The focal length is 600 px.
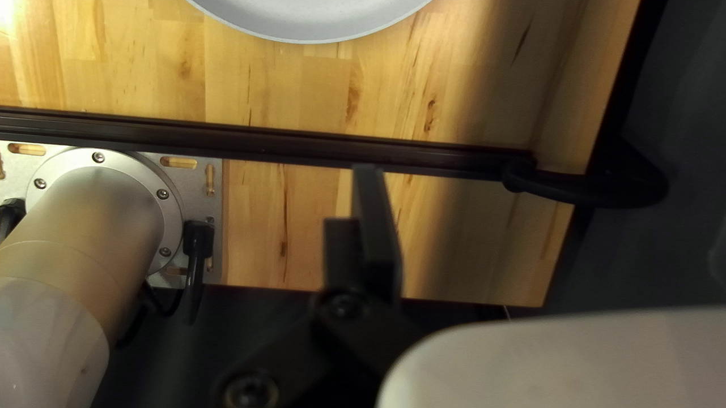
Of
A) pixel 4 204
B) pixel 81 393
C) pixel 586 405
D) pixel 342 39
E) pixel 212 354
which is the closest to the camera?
pixel 586 405

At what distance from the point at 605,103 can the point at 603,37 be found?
0.05 m

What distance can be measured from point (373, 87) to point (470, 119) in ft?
0.25

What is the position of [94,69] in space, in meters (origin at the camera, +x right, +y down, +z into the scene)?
(-0.196, -0.099, 0.424)

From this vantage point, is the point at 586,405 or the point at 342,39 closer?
the point at 586,405

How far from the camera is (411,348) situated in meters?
0.08

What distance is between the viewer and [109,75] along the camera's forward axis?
16.80 inches

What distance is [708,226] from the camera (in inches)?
17.43

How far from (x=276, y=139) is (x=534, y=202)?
0.689ft

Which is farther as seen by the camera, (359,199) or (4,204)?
(4,204)

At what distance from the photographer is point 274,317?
0.64 meters

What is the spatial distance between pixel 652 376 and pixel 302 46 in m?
0.38

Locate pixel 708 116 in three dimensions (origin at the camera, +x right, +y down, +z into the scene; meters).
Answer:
(0.240, -0.062, 0.445)

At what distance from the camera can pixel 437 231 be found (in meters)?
0.50

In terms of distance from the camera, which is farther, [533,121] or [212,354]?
[212,354]

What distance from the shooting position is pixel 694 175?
17.91 inches

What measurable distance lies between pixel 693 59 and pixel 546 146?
0.384 ft

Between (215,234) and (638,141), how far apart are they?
354mm

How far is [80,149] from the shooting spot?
446 mm

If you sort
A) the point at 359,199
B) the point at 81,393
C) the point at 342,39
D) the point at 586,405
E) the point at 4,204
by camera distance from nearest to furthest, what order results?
the point at 586,405, the point at 359,199, the point at 81,393, the point at 342,39, the point at 4,204

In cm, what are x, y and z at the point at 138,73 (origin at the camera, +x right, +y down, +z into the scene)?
(-16.4, -9.6, 42.7)

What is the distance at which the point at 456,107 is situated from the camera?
453 mm

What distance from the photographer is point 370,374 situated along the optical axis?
0.09m
